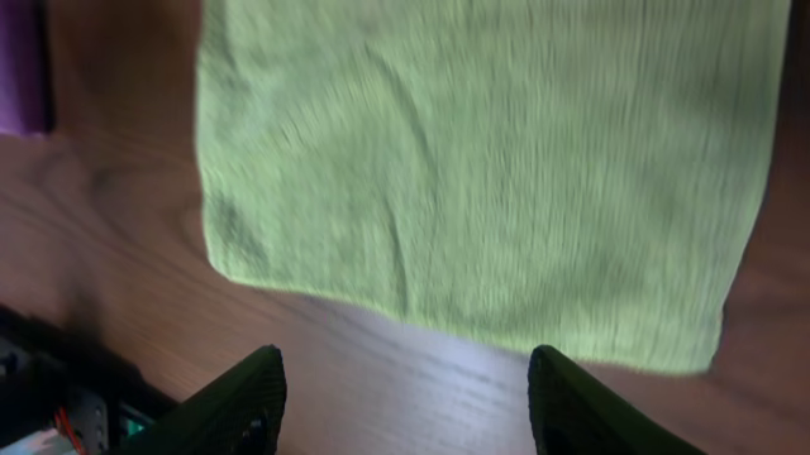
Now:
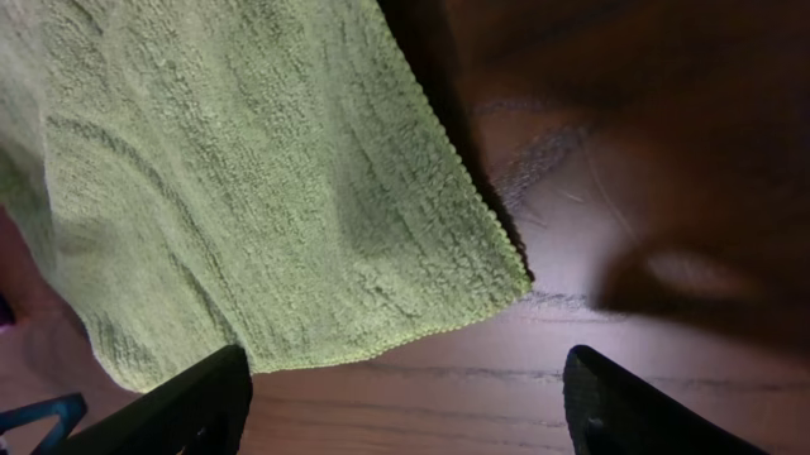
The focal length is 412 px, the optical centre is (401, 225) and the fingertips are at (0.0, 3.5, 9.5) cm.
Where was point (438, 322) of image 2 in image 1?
[632, 359]
